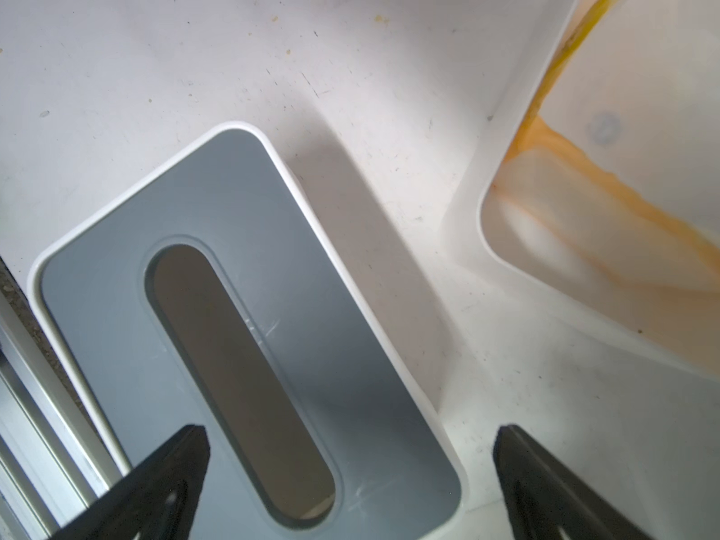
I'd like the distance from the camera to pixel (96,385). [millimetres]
Somewhere near 117 millimetres.

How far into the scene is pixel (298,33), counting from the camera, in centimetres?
It's about 17.2 centimetres away.

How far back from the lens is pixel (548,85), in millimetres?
Somewhere near 115 millimetres.

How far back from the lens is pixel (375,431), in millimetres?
Around 119 millimetres.

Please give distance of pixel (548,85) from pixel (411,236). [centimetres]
Roughly 8.4 centimetres in a straight line.

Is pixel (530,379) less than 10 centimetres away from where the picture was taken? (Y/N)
N

